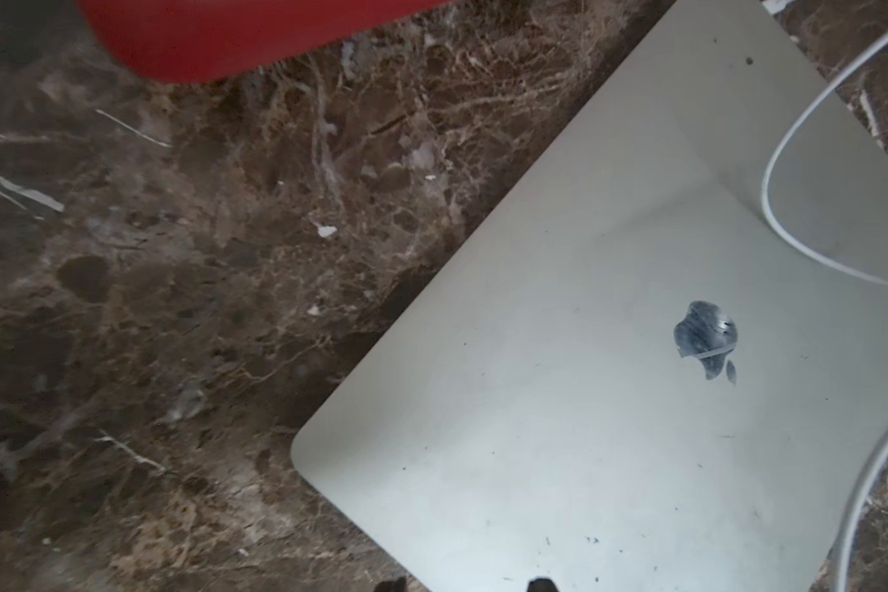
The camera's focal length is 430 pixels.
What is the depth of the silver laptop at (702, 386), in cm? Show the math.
Actual size ≈ 20.6 cm
Opposite edges: (497, 207), (842, 508)
Apparent size = √((842 − 497)² + (508 − 207)²) = 458 px
Distance = focal length × actual size ÷ apparent size = 430 × 20.6 ÷ 458 = 19.3 cm
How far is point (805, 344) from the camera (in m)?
0.205
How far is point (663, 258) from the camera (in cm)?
19.3
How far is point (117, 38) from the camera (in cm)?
14.2
